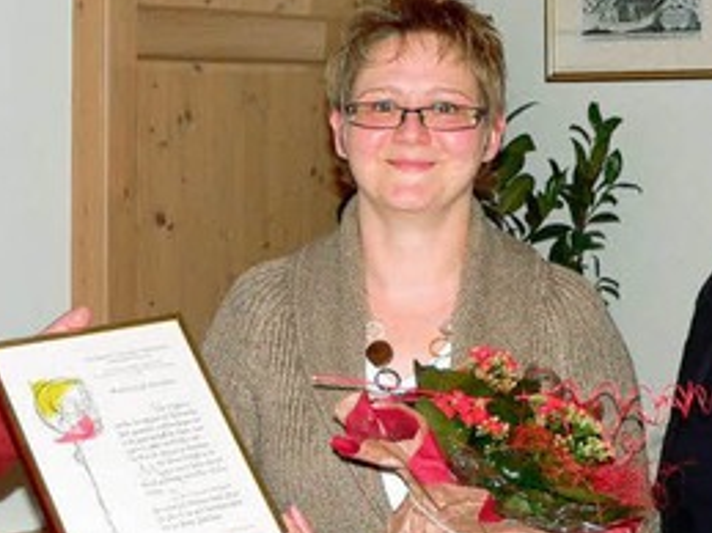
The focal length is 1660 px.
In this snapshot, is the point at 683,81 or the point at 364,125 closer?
the point at 364,125

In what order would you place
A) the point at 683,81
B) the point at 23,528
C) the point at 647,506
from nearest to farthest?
1. the point at 647,506
2. the point at 23,528
3. the point at 683,81

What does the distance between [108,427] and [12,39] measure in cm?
176

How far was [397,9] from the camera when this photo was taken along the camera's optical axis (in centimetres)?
224

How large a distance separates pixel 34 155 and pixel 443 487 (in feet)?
6.84

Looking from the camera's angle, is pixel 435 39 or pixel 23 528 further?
pixel 23 528

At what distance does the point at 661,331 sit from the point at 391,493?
2607 millimetres

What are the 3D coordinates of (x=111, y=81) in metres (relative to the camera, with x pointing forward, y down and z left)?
(3.79, -0.42, 0.56)

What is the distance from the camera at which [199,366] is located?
2.20 m

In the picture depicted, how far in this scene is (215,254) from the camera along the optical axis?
162 inches

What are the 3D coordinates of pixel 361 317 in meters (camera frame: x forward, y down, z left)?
(2.20, 0.07, -0.01)

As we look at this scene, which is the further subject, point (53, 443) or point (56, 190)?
point (56, 190)

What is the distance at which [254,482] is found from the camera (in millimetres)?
2099

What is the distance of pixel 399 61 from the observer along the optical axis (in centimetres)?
221

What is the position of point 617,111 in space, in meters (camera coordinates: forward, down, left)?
(4.65, -0.43, -0.73)

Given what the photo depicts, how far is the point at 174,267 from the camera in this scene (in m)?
4.00

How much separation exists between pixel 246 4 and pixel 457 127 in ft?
6.81

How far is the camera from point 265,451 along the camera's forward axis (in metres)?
2.20

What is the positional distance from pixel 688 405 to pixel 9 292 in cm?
199

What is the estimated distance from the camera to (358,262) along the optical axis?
2.26 metres

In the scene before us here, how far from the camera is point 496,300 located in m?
2.19

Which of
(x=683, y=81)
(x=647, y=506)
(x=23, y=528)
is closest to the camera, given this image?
(x=647, y=506)

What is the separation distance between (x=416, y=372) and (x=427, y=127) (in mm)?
376
